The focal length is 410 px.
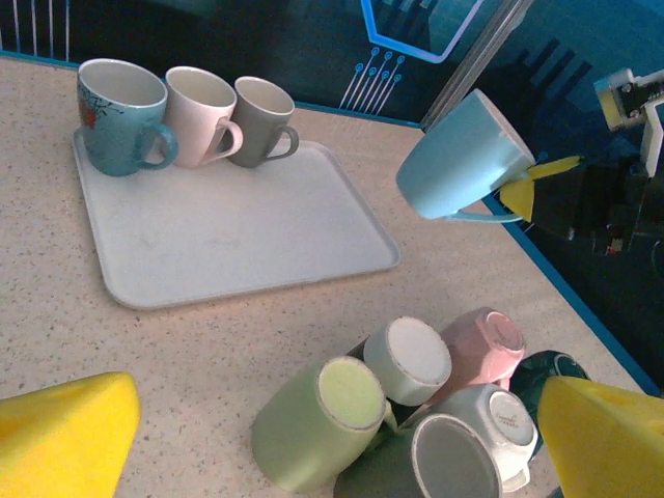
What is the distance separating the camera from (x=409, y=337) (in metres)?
0.35

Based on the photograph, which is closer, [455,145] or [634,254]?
[455,145]

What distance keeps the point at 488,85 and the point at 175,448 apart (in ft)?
3.05

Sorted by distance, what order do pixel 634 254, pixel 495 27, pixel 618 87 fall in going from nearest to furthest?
pixel 618 87 < pixel 634 254 < pixel 495 27

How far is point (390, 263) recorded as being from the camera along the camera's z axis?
57.3cm

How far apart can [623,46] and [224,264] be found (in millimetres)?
780

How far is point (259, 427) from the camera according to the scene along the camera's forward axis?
0.33 metres

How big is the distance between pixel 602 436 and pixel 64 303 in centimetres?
38.6

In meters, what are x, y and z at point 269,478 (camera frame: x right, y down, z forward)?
(-0.050, 0.184, 0.320)

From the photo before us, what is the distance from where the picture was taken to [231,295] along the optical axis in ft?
1.37

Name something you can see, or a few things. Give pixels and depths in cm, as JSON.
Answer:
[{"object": "light blue mug", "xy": [462, 160], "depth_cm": 33.6}]

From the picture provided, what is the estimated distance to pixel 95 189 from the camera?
0.43 metres

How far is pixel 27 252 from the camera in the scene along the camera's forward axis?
35.6cm

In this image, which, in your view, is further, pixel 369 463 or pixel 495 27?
pixel 495 27

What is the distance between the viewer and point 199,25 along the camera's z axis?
0.62 meters

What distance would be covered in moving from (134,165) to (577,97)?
788 millimetres

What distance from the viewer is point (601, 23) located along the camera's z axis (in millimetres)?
729

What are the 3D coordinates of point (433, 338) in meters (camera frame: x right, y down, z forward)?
(0.091, 0.081, 0.363)
